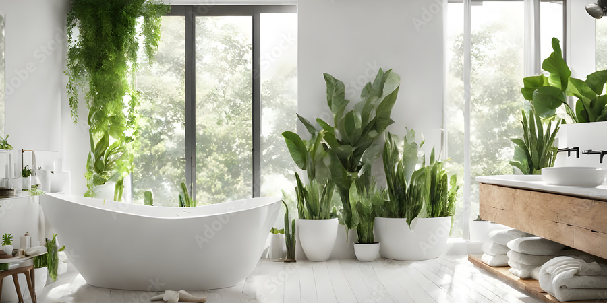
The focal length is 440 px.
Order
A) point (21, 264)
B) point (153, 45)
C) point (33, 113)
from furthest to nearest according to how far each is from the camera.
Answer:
point (153, 45) > point (33, 113) > point (21, 264)

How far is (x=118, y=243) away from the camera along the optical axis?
10.2 ft

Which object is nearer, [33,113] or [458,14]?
[33,113]

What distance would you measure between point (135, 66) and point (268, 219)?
7.05ft

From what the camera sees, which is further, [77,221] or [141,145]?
[141,145]

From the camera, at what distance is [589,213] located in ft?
8.54

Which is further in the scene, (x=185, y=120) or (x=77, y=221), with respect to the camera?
(x=185, y=120)

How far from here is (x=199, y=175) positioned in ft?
15.2

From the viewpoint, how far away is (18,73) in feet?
11.2

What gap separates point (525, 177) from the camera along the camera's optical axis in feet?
12.7

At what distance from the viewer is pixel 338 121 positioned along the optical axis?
4.31 metres

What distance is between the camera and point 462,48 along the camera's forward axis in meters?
4.68

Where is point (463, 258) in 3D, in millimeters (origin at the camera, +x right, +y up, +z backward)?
(1598, -1067, -4393)

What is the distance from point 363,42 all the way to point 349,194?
1605 mm

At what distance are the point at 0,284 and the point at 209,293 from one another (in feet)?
4.27

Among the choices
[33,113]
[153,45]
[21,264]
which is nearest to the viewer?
[21,264]

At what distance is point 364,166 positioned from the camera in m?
4.31

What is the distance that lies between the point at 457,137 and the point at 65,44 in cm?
412

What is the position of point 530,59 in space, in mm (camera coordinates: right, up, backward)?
(2380, 966, -4626)

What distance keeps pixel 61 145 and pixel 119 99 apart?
740mm

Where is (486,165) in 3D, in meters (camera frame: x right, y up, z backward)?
(1.94, -0.15, -4.66)

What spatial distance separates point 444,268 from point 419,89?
182 centimetres

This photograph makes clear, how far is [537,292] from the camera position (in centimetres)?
301
